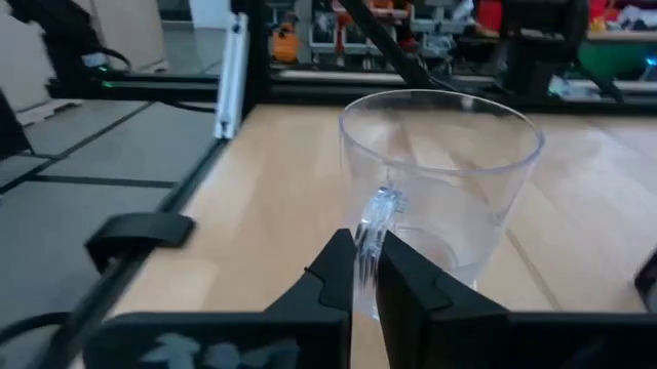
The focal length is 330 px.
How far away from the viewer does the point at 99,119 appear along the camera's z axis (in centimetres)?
259.7

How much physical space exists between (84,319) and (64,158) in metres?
2.449

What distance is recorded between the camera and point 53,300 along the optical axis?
1159 millimetres

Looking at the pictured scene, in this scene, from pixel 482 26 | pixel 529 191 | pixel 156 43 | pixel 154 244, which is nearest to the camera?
pixel 154 244

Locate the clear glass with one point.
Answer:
(440, 190)

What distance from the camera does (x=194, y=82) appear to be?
448mm

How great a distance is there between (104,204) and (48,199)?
31.4cm

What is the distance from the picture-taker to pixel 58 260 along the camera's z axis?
1318mm

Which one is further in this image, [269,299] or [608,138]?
[608,138]

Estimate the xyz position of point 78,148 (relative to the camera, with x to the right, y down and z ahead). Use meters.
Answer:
(-1.658, -0.246, 2.164)

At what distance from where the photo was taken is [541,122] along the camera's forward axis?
399 millimetres

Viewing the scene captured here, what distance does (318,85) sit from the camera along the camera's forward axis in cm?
46.2

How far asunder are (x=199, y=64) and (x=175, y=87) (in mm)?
3763

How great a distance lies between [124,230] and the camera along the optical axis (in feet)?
0.673

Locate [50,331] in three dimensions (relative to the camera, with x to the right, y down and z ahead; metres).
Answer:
(-0.130, 0.068, 0.153)

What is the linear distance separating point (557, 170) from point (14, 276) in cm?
173.2

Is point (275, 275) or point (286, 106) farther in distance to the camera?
point (286, 106)

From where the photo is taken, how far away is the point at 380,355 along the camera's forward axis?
14.8cm
